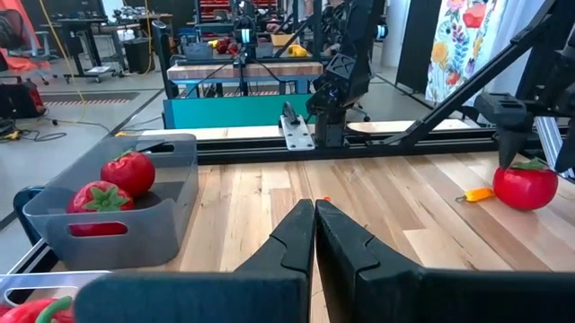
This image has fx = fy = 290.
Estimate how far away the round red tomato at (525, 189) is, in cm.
38.3
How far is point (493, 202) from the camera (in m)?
0.415
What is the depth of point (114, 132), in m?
3.013
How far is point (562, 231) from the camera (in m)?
0.357
